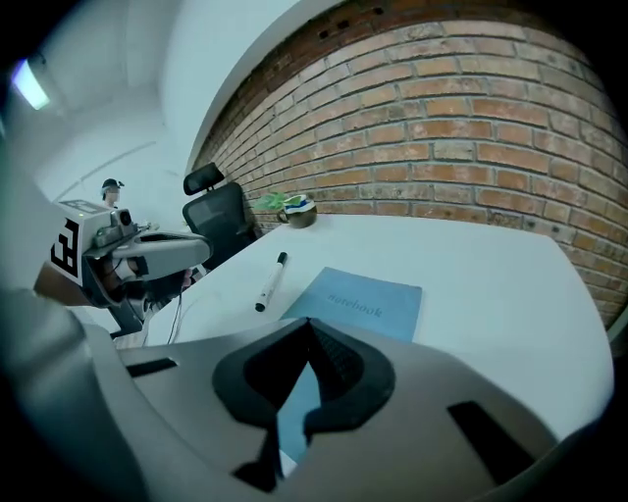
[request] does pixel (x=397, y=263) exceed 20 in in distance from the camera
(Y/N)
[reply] N
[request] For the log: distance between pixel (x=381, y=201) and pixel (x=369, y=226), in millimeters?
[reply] 187
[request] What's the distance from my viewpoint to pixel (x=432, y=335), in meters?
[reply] 0.117
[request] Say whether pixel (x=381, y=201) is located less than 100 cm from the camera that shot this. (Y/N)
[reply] Y
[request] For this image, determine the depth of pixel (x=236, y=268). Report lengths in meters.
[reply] 0.349
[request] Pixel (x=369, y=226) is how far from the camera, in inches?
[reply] 14.0
